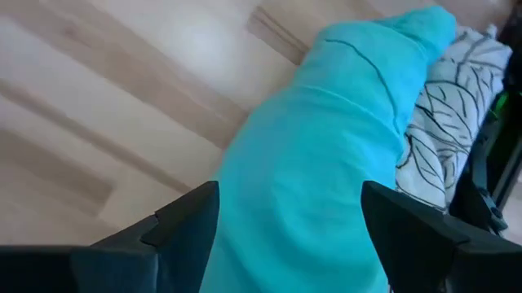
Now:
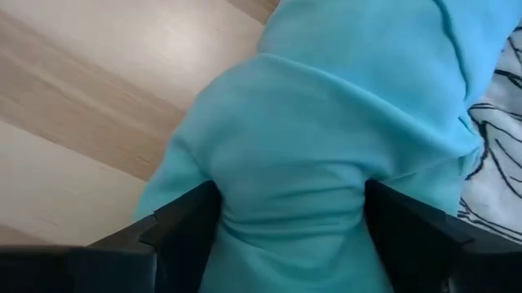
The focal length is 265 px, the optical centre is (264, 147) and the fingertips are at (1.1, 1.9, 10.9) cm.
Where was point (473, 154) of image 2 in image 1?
[403, 153]
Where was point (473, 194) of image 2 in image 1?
[402, 177]
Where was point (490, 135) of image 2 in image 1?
[413, 143]
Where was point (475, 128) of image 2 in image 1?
[405, 138]
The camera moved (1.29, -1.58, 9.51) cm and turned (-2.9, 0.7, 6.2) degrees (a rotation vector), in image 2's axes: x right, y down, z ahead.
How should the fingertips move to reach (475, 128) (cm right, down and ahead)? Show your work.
In image 1: (405, 138)
Lens distortion: small
Corrected for the turn = (405, 138) rotated by (2.9, -0.7, -6.2) degrees = (399, 110)
Parallax in x = 399 − 475 = -76 px
Pixels from centre = 399 − 264 = 135 px
Depth = (focal length × move right − pixels from centre × move ahead) ÷ parallax = (265 × 1.29 − 135 × 9.51) ÷ (-76) = (341.85 − 1283.85) ÷ (-76) = -942 ÷ (-76) = 12.4 cm
Right of the camera = (x − centre x) × depth ÷ focal length = (475 − 264) × 12.4 ÷ 265 = 9.9 cm
Down from the camera = (y − centre y) × depth ÷ focal length = (128 − 147) × 12.4 ÷ 265 = -0.9 cm
From the fingertips = (right, down, depth) − fingertips = (9.9, -0.9, 12.4) − (1.1, 1.9, 10.9) = (8.8, -2.8, 1.5) cm
Between the fingers? no
